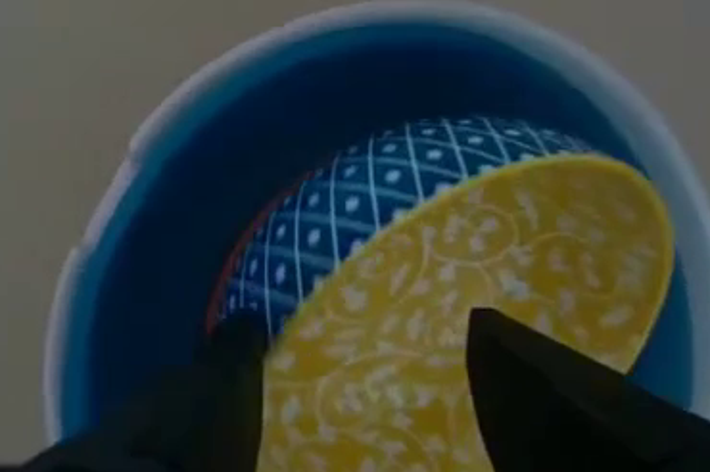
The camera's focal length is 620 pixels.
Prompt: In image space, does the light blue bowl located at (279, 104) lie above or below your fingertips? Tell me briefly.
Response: In the photo, the light blue bowl located at (279, 104) is above the fingertips.

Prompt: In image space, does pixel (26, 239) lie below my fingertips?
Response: No.

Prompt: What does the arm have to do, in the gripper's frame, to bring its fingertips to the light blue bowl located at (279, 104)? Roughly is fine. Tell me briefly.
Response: 2 cm to the left, 3 cm up and 7 cm forward to get there.

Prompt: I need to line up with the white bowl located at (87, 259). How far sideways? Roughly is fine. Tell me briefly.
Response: Close to 6 cm to the left.

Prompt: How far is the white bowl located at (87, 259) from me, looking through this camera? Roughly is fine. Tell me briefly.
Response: 14 cm.

